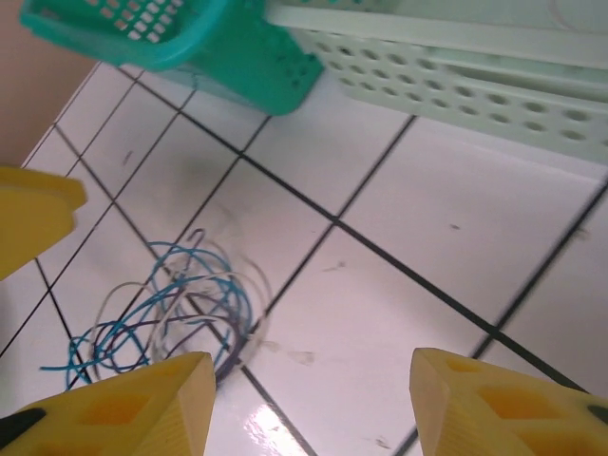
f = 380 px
Input: Would turning the camera left reduce the error in centring the white basket at pixel column 541, row 104?
Output: no
Input: If you cut the picture in two and binned the half with the part of the pale green basket at pixel column 530, row 90, which half, left or right, did you bin?
Output: right
